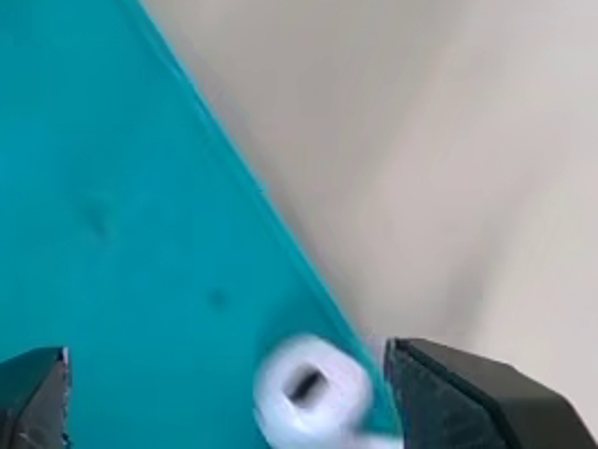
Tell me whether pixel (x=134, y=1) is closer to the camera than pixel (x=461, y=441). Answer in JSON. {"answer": false}
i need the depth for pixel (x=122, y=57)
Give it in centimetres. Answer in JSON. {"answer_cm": 15.2}
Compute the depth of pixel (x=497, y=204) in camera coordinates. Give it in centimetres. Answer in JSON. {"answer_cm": 18.0}
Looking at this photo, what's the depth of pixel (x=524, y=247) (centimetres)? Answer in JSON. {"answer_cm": 18.1}
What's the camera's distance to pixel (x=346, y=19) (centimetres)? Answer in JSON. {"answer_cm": 17.2}
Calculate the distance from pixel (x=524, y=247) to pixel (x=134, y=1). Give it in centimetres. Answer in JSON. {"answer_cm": 8.8}
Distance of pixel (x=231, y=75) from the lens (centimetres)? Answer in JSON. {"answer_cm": 16.5}
